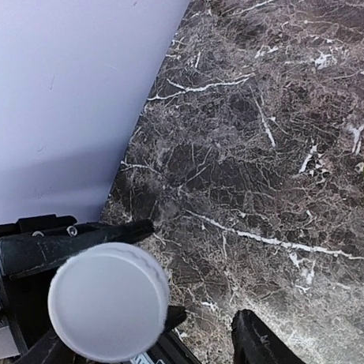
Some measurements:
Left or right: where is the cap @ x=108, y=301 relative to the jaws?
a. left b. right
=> a
